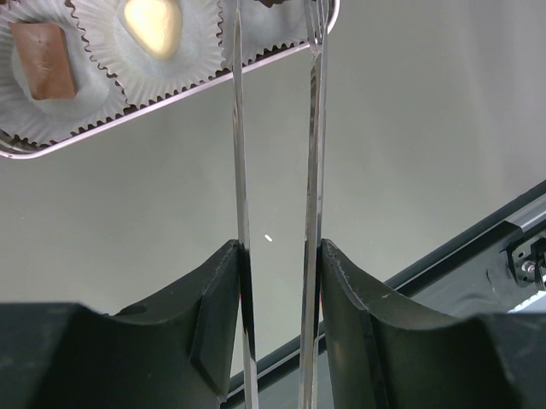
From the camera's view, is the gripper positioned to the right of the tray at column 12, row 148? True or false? true
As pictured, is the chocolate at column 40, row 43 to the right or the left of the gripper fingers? left
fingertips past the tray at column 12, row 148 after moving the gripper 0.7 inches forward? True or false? false
